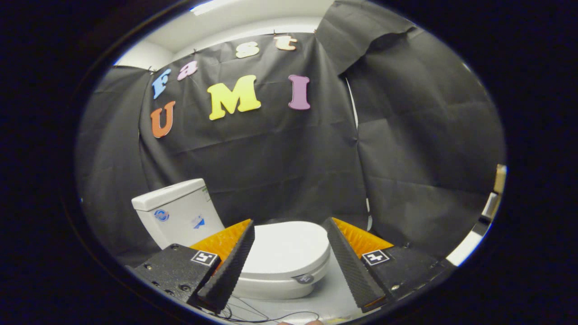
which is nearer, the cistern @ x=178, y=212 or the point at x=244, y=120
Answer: The cistern @ x=178, y=212 sits closer.
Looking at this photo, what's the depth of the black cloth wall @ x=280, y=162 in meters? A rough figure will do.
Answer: The camera is 1.04 m from the black cloth wall @ x=280, y=162.
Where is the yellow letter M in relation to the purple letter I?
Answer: The yellow M is to the left of the purple I.
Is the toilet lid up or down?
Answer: Down
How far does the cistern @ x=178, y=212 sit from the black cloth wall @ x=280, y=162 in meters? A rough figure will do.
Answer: 0.78 m
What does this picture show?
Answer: A fisheye view past two gripper fingers shows a white toilet in a space hung with black cloth, with colourful letters on the cloth.
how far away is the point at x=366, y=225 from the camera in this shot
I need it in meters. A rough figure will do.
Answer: Around 0.99 m.
